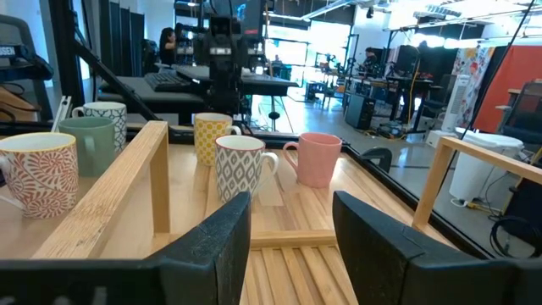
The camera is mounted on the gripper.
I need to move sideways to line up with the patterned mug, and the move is 5.8 cm to the left.
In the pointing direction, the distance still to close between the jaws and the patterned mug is 31.2 cm.
